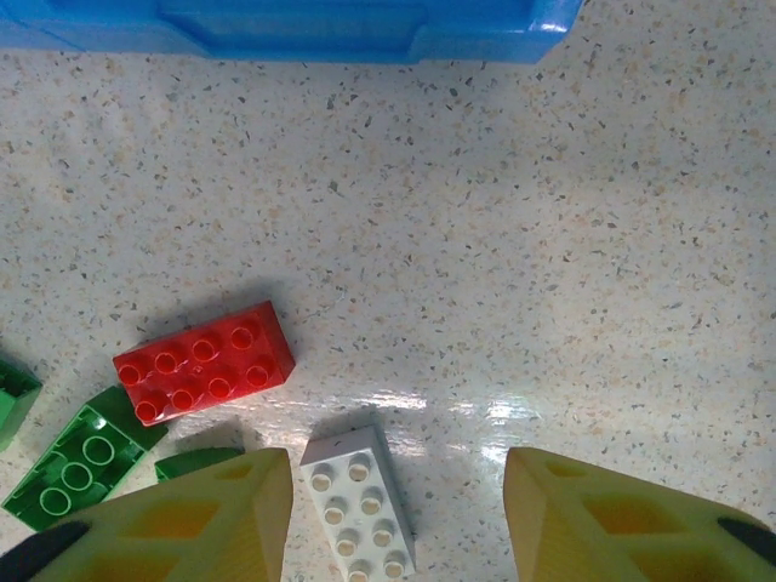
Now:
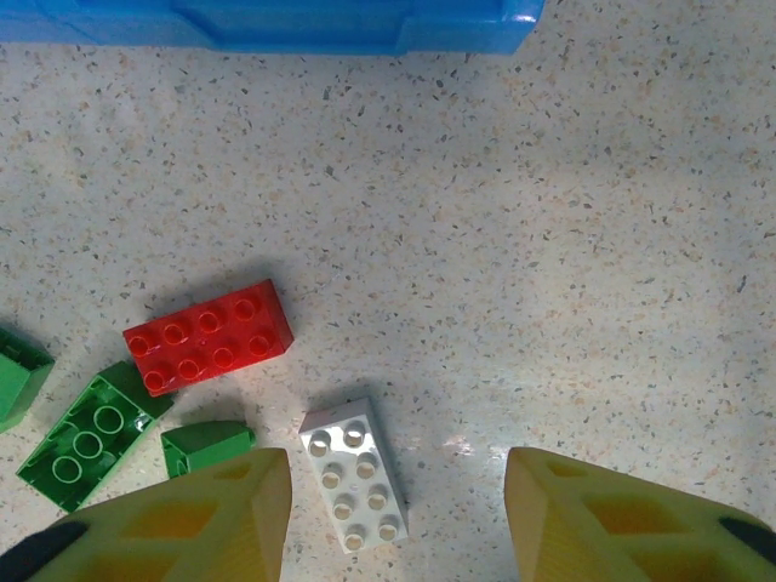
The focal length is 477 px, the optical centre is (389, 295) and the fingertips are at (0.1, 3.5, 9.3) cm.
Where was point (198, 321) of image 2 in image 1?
[192, 349]
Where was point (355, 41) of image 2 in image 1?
[363, 48]
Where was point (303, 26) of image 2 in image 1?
[305, 31]
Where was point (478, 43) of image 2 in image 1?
[500, 52]
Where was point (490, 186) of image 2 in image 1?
[507, 203]
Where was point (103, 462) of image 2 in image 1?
[94, 493]
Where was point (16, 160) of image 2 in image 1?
out of view
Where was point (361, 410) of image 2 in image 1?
[367, 440]
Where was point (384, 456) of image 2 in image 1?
[390, 487]
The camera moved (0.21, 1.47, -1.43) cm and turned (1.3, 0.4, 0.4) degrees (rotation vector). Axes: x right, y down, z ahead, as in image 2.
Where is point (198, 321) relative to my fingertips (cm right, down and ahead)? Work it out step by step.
In image 1: (192, 349)
Lens distortion: small
Corrected for the turn = (192, 349) rotated by (-1.3, -0.4, -0.4) degrees = (188, 362)
Disparity in y = 362 - 321 = 41 px
Pixels from centre = 362 - 295 = 67 px
Depth = (focal length * move down - pixels from centre * move ahead) / disparity = (477 * 1.47 - 67 * (-1.43)) / 41 = (701.19 - (-95.81)) / 41 = 797 / 41 = 19.4 cm
Right of the camera = (x - centre x) * depth / focal length = (198 - 389) * 19.4 / 477 = -7.8 cm
Down from the camera = (y - centre y) * depth / focal length = (321 - 295) * 19.4 / 477 = 1.1 cm
Offset = (right, down, depth) - fingertips = (-7.8, 1.1, 19.4) - (0.1, 3.5, 9.3) = (-7.9, -2.4, 10.1) cm
If I closed now, would that point be between the fingertips? no
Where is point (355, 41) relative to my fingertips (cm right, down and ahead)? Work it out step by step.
In image 1: (363, 48)
Lens distortion: small
Corrected for the turn = (363, 48) rotated by (-1.3, -0.4, -0.4) degrees = (358, 62)
Disparity in y = 62 - 41 = 21 px
Pixels from centre = 62 - 295 = -233 px
Depth = (focal length * move down - pixels from centre * move ahead) / disparity = (477 * 1.47 - (-233) * (-1.43)) / 21 = (701.19 - 333.19) / 21 = 368 / 21 = 17.5 cm
Right of the camera = (x - centre x) * depth / focal length = (355 - 389) * 17.5 / 477 = -1.2 cm
Down from the camera = (y - centre y) * depth / focal length = (41 - 295) * 17.5 / 477 = -9.3 cm
Offset = (right, down, depth) - fingertips = (-1.2, -9.3, 17.5) - (0.1, 3.5, 9.3) = (-1.3, -12.8, 8.2) cm
If I closed now, would that point be between the fingertips? no
